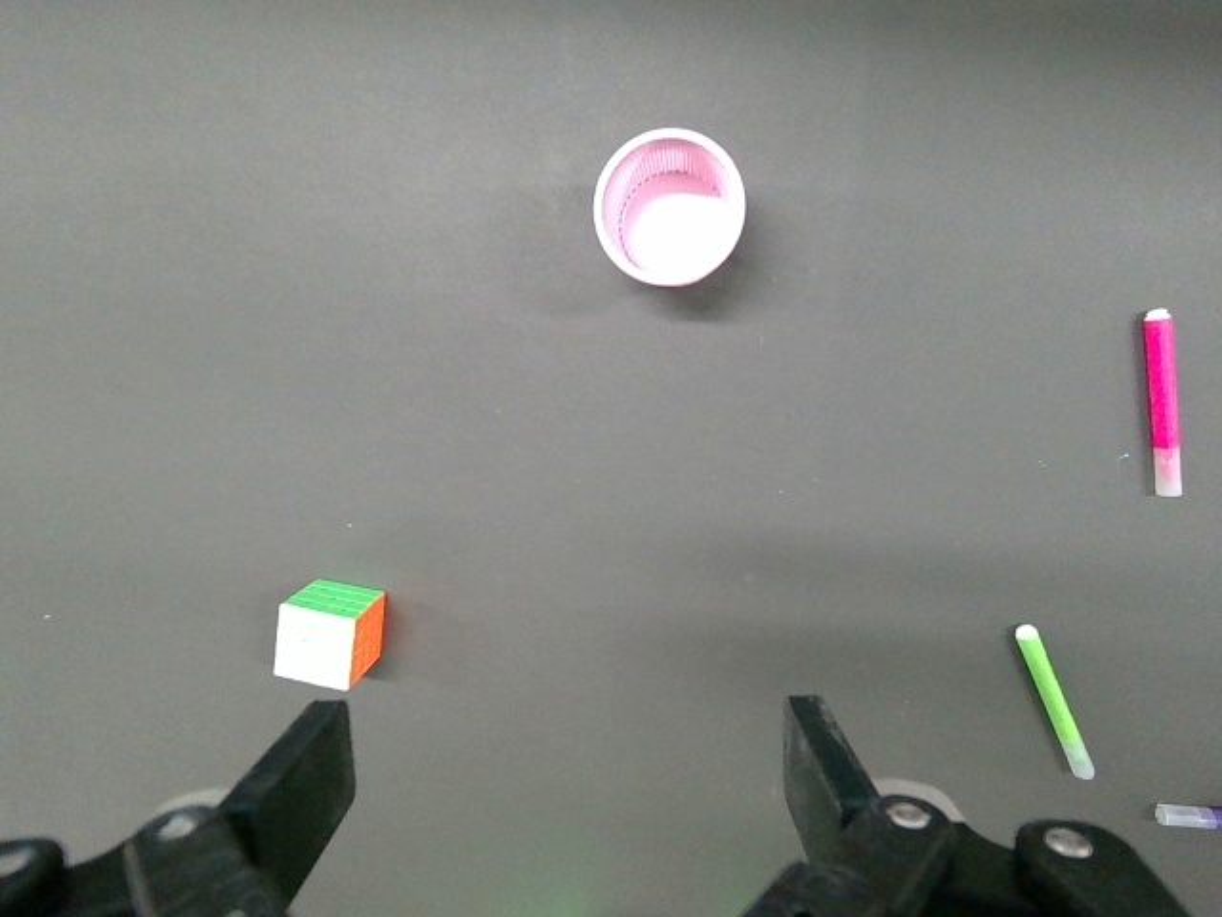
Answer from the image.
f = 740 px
In this photo, the way the colourful cube seen at (333, 635) must go, left or right, to reach the light pink cup seen at (671, 209) is right.
In image terms, the vertical direction the colourful cube seen at (333, 635) must move to reach the light pink cup seen at (671, 209) is up.
